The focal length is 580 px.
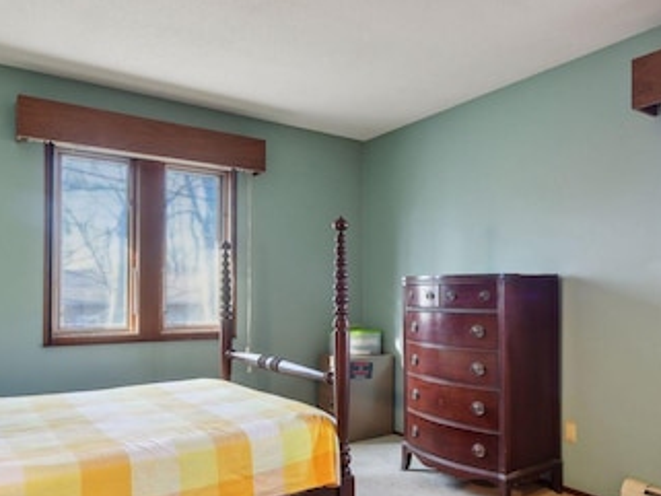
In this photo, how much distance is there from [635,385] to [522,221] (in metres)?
1.19

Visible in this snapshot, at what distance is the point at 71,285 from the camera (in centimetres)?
380

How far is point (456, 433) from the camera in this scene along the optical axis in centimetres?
307

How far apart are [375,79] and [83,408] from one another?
94.6 inches

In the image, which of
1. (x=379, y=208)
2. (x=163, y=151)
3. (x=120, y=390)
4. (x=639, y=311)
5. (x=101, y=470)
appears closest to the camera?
(x=101, y=470)

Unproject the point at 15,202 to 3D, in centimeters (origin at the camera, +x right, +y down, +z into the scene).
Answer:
(-176, -23, 364)

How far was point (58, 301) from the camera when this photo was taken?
3.74m

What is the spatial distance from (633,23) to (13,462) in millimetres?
3136

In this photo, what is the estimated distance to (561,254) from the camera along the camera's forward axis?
318cm

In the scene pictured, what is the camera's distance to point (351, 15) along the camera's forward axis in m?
2.85

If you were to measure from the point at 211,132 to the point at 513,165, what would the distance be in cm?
200

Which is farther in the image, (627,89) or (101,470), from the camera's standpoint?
(627,89)

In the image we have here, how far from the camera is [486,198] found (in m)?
3.73

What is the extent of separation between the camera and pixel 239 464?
2204 millimetres

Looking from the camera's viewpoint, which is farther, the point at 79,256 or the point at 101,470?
the point at 79,256

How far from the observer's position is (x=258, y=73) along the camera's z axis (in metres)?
3.61

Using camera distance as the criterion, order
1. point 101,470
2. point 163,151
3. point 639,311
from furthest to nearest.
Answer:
point 163,151 → point 639,311 → point 101,470

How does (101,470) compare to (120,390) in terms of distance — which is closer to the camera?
(101,470)

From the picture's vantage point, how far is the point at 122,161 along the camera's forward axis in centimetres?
402

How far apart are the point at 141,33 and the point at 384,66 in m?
1.26

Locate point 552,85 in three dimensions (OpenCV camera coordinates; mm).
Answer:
(1289, -920, 3319)

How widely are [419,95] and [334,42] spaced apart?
3.05 feet

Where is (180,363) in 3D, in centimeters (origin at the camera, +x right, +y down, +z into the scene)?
(-99, 80, 403)
